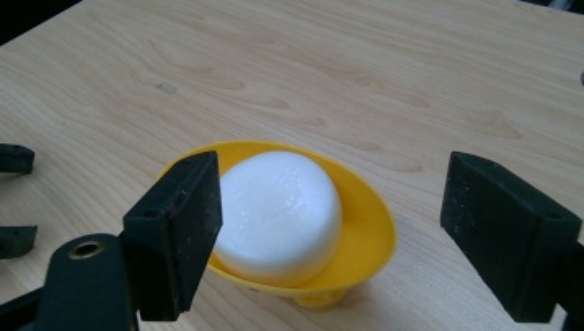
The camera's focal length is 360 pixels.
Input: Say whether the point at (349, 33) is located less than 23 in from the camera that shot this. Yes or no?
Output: Yes.
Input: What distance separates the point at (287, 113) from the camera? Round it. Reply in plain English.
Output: The camera sees the point at (287, 113) at a depth of 29 cm.
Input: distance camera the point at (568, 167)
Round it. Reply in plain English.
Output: The point at (568, 167) is at a depth of 23 cm.
